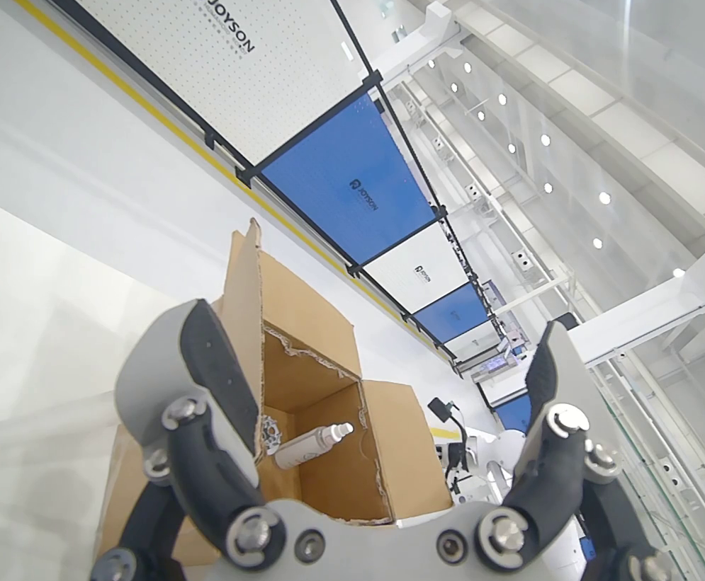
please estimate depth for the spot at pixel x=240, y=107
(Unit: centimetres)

~214.5 cm

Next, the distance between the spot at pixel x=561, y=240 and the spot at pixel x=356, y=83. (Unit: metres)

~6.377 m

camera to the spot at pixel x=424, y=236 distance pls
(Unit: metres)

~3.380 m

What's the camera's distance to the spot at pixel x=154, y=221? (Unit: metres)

~1.539 m

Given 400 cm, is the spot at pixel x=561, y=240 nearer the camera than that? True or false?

false

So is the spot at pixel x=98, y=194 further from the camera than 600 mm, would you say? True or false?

true

